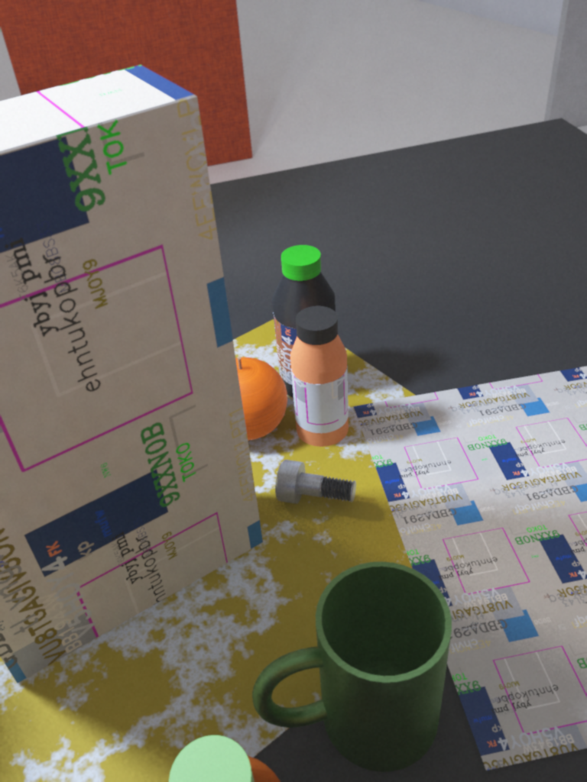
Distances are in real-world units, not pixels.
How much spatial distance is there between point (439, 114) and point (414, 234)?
2250 mm

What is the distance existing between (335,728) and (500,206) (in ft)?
2.129

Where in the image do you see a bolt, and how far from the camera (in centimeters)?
(309, 484), 52.8 centimeters

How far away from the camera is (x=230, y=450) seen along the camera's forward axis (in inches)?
17.61

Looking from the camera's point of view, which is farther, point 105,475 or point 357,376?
point 357,376

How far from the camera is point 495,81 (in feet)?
10.073

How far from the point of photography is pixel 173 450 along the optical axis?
16.54 inches

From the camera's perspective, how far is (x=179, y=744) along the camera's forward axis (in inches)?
16.42

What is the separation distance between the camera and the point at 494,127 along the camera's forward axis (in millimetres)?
2716

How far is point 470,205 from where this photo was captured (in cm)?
86.6

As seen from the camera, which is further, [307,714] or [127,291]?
[307,714]

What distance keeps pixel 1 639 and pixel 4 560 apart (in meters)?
0.061

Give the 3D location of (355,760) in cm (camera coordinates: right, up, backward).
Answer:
(3.4, -19.9, -39.9)

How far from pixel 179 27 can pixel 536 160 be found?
1737 mm

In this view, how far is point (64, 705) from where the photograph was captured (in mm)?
438

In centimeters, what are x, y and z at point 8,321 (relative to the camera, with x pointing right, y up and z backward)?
(-12.3, 3.0, -32.1)

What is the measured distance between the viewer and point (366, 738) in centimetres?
37.5

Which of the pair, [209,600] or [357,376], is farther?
[357,376]
